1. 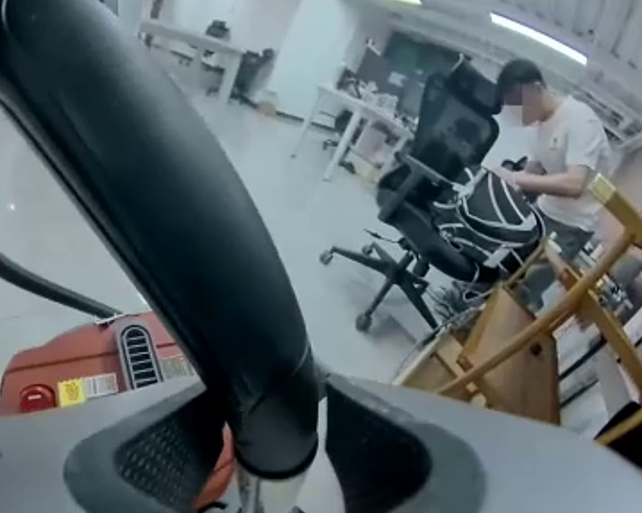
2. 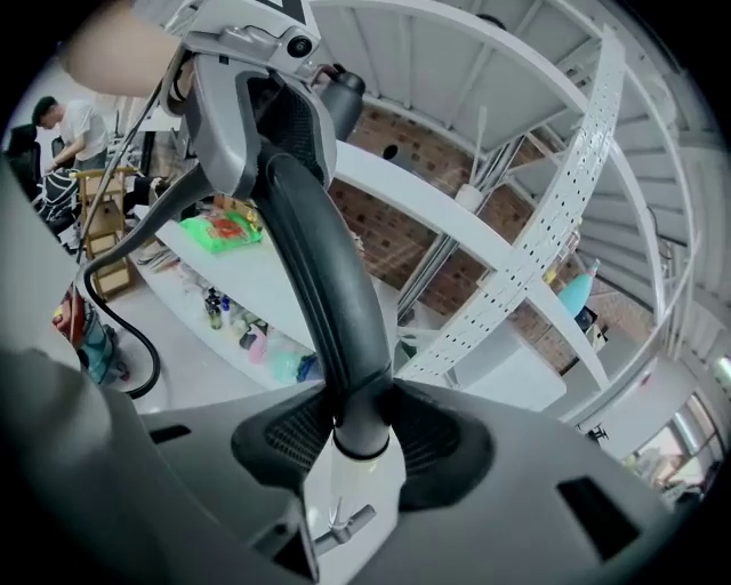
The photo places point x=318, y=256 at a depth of 2.9 inches.
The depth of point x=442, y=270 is 35.8 inches.
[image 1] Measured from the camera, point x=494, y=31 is 114.8 inches away.
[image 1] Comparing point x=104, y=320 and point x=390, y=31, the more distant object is point x=390, y=31.
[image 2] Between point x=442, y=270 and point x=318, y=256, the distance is 37.8 inches.
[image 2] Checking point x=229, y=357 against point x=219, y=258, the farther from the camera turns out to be point x=229, y=357.
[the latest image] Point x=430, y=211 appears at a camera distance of 10.1 inches.
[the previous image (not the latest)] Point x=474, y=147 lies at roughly 46.9 inches from the camera.
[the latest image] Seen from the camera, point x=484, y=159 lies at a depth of 23.0 inches.
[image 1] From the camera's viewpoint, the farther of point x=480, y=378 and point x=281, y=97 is point x=281, y=97.
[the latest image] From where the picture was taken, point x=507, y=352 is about 15.3 inches away.
